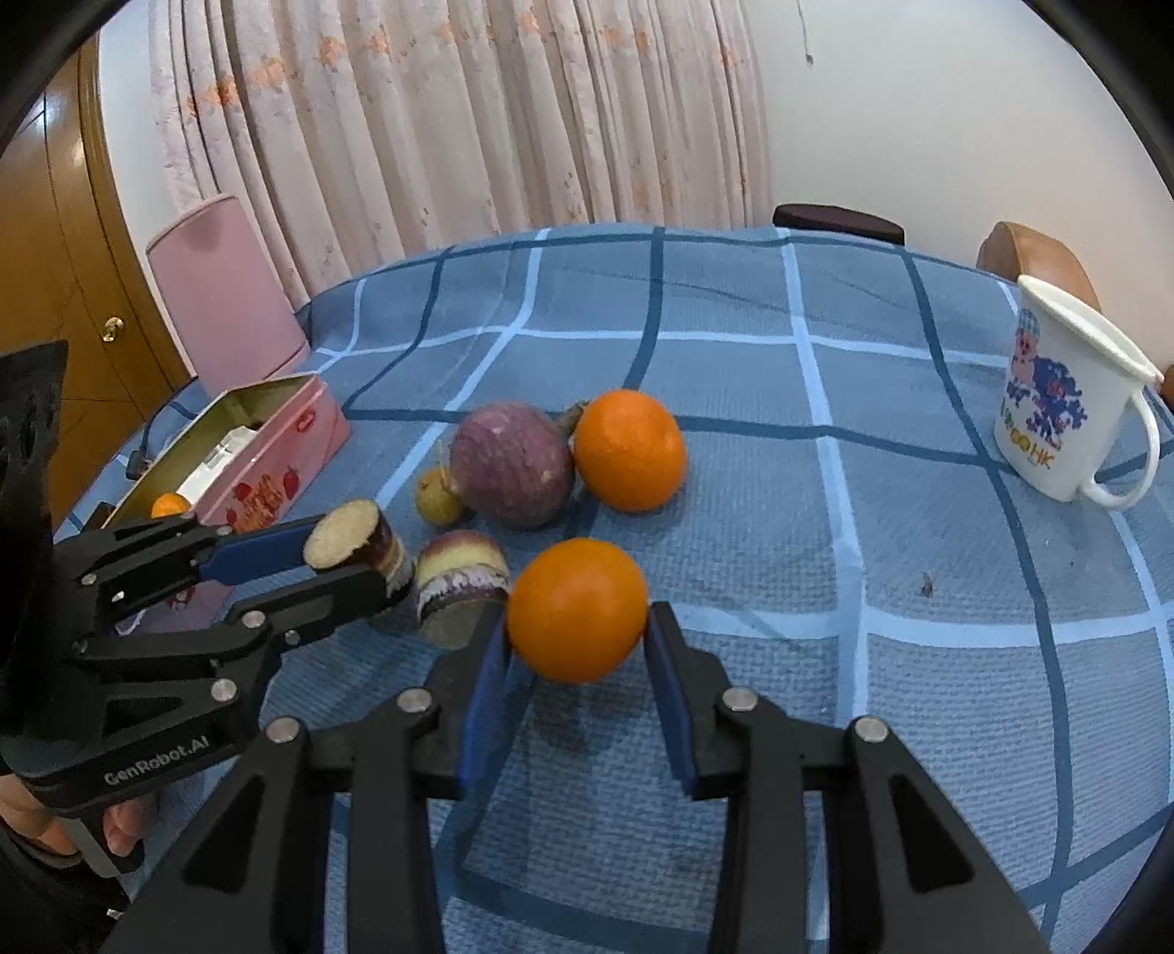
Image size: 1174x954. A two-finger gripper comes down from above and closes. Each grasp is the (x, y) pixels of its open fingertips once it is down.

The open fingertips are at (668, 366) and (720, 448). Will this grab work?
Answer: No

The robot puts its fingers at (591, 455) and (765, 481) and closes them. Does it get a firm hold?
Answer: No

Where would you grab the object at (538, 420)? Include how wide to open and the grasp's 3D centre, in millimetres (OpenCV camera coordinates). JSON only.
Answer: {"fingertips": [[555, 415], [582, 525]], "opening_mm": 71, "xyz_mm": [-2, -16, 181]}

